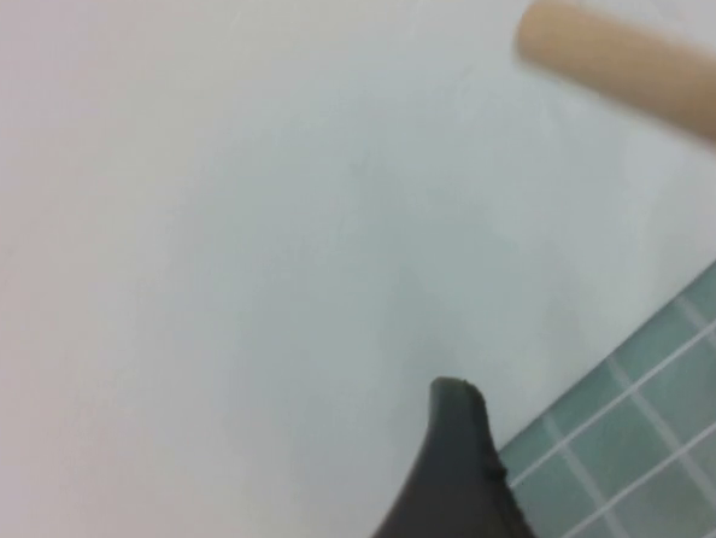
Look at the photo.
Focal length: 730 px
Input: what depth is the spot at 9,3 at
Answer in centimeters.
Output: Approx. 22.4 cm.
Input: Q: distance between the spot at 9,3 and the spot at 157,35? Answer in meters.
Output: Approx. 0.044 m.
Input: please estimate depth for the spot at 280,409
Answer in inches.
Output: Approx. 14.1 in.
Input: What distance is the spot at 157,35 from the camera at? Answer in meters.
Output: Approx. 0.239 m.
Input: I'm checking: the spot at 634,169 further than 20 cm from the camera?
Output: Yes.
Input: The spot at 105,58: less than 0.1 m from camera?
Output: No.
